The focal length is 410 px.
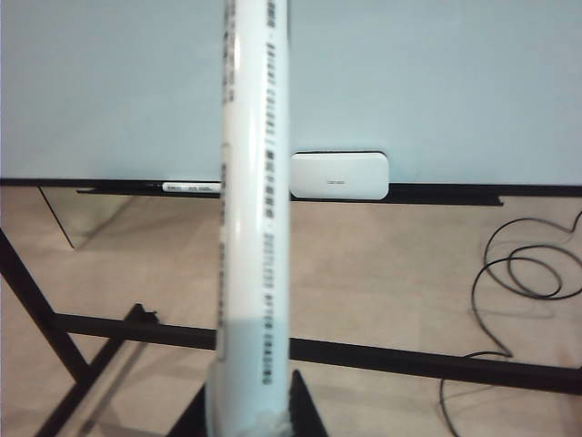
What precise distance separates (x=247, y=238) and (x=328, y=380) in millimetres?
1097

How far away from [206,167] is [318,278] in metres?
0.895

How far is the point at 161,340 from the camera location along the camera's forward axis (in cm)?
87.3

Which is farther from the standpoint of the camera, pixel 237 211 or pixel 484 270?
pixel 484 270

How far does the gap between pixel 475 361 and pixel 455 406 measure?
1.197ft

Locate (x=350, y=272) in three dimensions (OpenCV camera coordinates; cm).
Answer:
(18.7, 19.0, 141.9)

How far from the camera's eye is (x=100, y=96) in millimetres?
574

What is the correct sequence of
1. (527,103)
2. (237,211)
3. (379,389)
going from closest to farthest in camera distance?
(237,211) < (527,103) < (379,389)

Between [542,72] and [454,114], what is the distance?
91 millimetres

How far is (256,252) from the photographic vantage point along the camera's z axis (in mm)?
82

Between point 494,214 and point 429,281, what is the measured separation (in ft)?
1.481

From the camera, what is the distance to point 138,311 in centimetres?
129.3

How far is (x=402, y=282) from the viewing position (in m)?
1.341

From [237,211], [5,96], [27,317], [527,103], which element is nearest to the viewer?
[237,211]

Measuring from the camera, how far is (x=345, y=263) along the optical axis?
145.9cm

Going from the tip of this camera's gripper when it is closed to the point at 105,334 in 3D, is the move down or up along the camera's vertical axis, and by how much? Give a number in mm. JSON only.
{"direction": "down", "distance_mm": 224}

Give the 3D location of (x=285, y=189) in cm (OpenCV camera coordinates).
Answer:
(-0.2, -0.6, 8.7)

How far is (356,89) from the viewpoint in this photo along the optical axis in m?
0.477

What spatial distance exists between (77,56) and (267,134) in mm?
573

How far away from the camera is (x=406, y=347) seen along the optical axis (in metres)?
1.139

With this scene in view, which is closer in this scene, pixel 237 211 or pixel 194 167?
pixel 237 211

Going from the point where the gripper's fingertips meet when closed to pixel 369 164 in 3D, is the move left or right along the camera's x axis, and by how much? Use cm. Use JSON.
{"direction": "right", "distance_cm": 9.8}

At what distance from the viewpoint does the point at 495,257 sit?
1.377 m

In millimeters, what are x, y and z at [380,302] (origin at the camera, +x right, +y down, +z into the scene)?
(262, 265, 1283)

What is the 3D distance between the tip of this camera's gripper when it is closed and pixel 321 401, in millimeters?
1041

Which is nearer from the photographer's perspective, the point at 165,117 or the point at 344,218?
the point at 165,117

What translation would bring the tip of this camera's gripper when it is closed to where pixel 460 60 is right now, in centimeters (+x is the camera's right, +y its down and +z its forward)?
(18.0, -20.0, 33.7)
